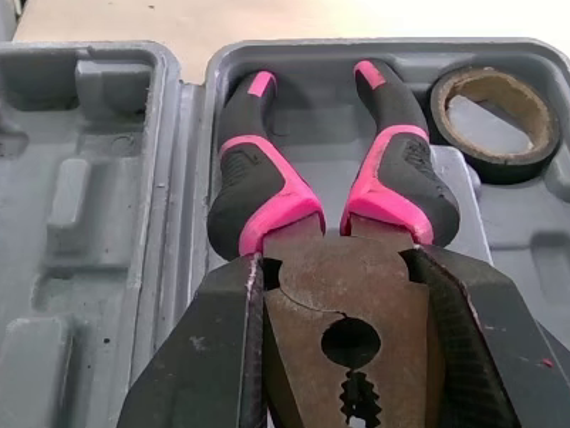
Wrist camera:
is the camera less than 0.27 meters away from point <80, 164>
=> yes
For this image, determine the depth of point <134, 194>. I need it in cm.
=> 15.8 centimeters or so.
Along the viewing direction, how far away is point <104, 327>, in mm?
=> Roughly 135 millimeters.
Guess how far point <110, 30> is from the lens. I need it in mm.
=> Looks like 215 millimeters.
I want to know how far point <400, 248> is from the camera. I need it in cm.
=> It's roughly 9.5 centimeters from the lens.
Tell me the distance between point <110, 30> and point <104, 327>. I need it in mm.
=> I get 129 millimeters.
